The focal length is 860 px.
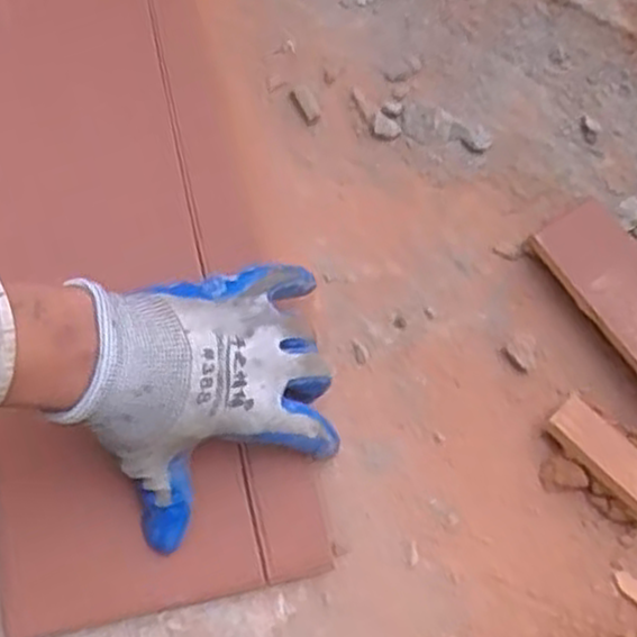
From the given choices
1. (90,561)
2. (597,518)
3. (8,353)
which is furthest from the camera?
(597,518)

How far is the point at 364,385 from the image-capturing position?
556mm

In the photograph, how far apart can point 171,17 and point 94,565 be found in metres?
0.373

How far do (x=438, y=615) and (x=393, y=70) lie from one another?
0.369 m

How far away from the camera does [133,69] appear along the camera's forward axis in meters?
0.585

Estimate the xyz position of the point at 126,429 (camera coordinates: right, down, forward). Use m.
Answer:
(-0.095, 0.055, 0.428)

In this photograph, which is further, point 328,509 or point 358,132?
point 358,132

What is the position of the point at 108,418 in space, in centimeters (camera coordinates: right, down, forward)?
(-10.2, 4.8, 41.6)

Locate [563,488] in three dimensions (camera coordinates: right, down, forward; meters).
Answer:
(0.150, 0.103, 0.551)

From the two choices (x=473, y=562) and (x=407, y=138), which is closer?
(x=473, y=562)

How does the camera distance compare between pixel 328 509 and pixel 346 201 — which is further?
pixel 346 201

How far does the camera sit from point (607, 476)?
53.5 centimetres

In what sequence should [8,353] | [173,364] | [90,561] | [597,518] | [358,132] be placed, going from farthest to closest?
[358,132]
[597,518]
[90,561]
[173,364]
[8,353]

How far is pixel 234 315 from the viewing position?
0.472 metres

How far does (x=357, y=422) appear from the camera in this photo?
1.791ft

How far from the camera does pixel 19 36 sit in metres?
0.591

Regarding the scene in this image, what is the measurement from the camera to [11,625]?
0.492 m

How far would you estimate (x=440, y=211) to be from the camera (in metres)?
0.603

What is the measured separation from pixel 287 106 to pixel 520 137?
16.9cm

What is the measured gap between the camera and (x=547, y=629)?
526 millimetres

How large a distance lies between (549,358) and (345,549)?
180 millimetres

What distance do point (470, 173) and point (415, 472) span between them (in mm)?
211

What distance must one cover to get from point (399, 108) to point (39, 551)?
0.378m
